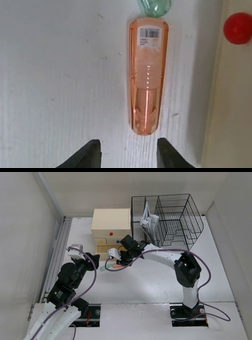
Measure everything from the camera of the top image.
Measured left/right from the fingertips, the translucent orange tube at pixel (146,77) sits 1.1 centimetres to the right.
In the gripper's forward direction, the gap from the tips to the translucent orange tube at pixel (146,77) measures 6.0 centimetres.
